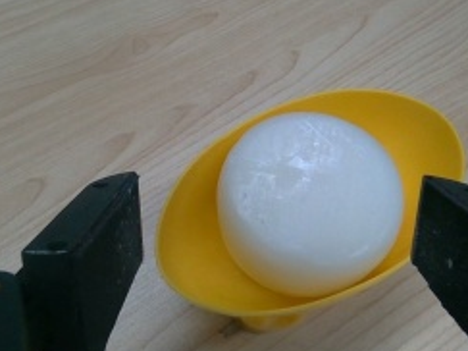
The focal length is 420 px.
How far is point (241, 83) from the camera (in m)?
0.25
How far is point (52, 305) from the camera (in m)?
0.07
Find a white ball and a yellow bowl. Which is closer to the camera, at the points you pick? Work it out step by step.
White ball: pixel (309, 186), depth ≈ 13.8 cm
Yellow bowl: pixel (415, 132), depth ≈ 17.7 cm
Depths: 13.8 < 17.7
Closer: white ball
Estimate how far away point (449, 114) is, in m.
0.24
